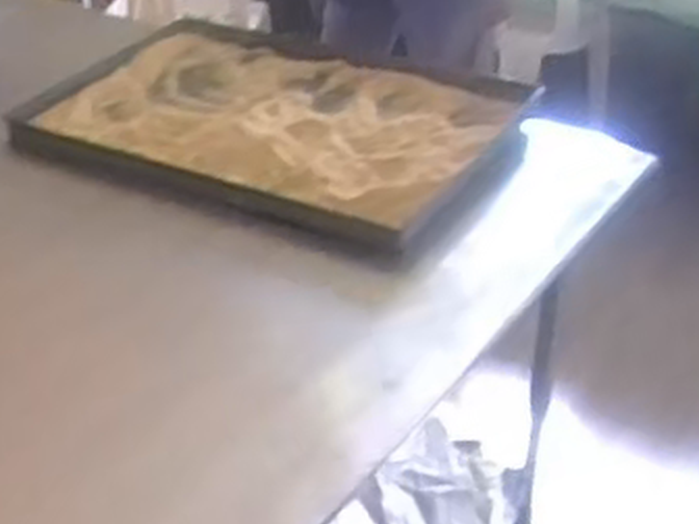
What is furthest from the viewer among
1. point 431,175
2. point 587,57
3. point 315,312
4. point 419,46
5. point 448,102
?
point 587,57

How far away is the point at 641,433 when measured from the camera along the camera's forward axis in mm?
2372

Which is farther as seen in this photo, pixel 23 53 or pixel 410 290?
pixel 23 53

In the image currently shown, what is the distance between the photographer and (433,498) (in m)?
1.295

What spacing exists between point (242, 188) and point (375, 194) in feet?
0.407

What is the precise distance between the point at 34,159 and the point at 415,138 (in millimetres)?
380

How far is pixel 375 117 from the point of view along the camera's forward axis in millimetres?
1283

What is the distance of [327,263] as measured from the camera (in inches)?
41.49

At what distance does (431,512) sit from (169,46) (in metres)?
0.615

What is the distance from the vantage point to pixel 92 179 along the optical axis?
3.850ft

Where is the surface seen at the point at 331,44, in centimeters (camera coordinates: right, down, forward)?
(-3.5, -41.7, 235.9)

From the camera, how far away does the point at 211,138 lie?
120.7cm

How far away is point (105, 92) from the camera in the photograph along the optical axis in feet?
4.357

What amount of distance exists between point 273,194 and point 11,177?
0.876 feet

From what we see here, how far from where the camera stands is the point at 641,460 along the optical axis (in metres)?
2.341

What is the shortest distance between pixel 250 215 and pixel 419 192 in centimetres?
15.3

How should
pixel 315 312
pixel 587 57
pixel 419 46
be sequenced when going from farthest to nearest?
pixel 587 57 → pixel 419 46 → pixel 315 312

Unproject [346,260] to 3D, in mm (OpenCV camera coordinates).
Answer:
(-3, -1, 1053)

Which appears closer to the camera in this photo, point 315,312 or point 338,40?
point 315,312

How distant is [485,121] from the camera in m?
1.319

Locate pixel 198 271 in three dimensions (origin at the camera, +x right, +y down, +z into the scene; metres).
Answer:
(-0.127, 0.008, 1.022)

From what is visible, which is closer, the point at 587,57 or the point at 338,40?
the point at 338,40

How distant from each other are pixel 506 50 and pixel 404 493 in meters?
1.477
